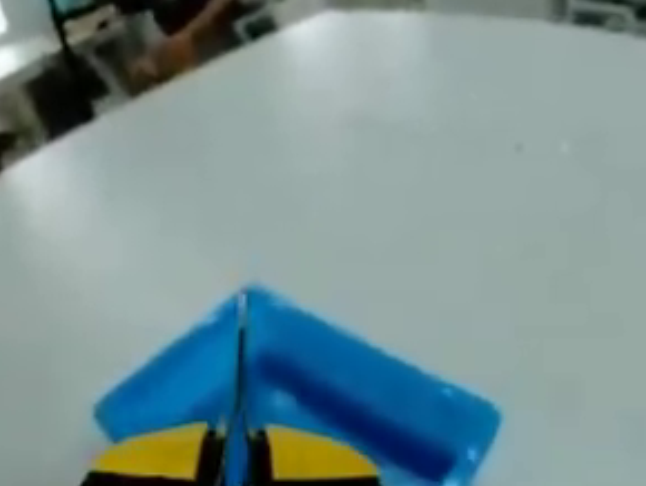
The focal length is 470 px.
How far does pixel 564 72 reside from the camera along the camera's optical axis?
619 mm

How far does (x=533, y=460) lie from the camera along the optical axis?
22.3 cm

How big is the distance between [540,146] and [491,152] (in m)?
0.061

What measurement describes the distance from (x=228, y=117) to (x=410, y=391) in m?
0.530

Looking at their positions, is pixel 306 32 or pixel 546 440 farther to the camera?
pixel 306 32

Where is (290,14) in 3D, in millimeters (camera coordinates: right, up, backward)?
(-167, 1467, -2788)

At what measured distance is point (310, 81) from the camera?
72.0 centimetres

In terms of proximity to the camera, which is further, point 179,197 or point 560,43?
point 560,43

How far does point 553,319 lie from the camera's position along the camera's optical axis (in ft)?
0.966

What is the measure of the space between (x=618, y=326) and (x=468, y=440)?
0.152 m

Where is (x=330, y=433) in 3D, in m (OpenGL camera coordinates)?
(0.008, -0.108, -0.255)

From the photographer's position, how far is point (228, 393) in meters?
0.285

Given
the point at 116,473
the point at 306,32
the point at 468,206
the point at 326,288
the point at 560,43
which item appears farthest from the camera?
the point at 306,32

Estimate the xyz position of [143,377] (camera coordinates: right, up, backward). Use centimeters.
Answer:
(-9.6, -7.7, -23.9)

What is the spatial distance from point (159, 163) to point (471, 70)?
48.0cm

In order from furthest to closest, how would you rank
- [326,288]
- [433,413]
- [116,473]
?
[326,288] > [433,413] > [116,473]

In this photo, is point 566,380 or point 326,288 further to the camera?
point 326,288

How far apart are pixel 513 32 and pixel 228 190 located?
67.7 centimetres

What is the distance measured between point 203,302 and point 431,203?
215mm

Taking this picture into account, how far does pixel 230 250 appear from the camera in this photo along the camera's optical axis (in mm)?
406

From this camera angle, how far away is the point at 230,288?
366 mm

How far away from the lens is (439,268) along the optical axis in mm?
353

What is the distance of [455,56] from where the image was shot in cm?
72.2
